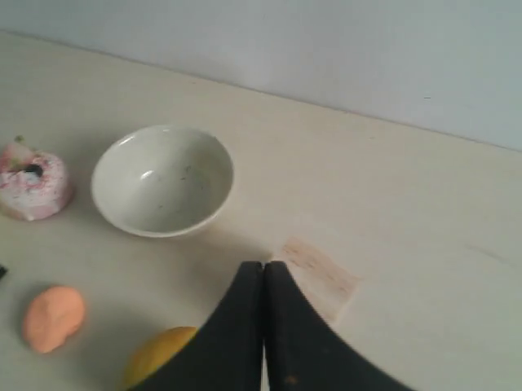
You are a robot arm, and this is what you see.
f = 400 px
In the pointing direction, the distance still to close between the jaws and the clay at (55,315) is 168 mm.
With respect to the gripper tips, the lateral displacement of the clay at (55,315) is 164 mm left.
